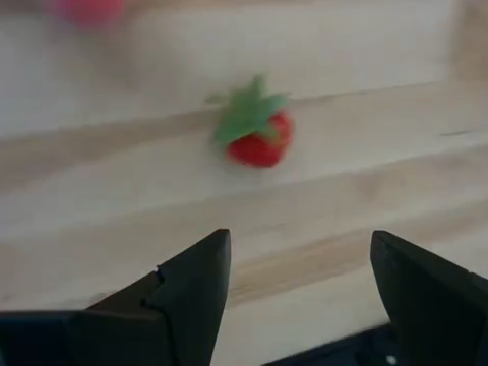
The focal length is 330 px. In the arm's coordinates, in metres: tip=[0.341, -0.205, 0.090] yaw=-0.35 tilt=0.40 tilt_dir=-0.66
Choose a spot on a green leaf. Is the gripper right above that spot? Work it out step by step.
Green leaf: pixel (240, 120)
Where the gripper would land: (235, 160)
Gap right in the image ≈ 0.003 m
Gap up in the image ≈ 0.021 m
Image right, in the arm's axes = (cos(yaw), sin(yaw)) = (cos(-0.35), sin(-0.35)) = (0.939, -0.343)
Image up, in the arm's axes = (-sin(yaw), cos(yaw)) = (0.343, 0.939)
Move = gap right · image right + gap up · image up = 0.003 · (0.939, -0.343) + 0.021 · (0.343, 0.939) = (0.010, 0.019) m
New position = tip + move = (0.341, -0.205) + (0.010, 0.019) = (0.351, -0.186) m
Distance to move = √(0.010² + 0.019²) = 0.021 m
Lined up (within 0.02 m)? 0.021 ≥ 0.02, so no
